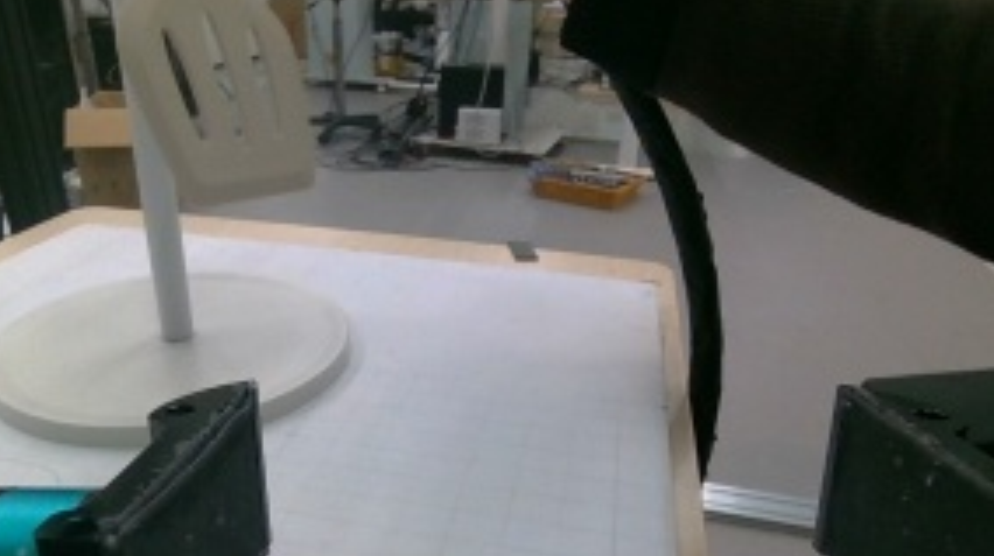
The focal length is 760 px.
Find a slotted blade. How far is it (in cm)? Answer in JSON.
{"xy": [208, 57], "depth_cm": 32.2}
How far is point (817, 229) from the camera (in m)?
3.034
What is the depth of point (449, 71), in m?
3.416
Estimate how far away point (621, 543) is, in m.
0.332
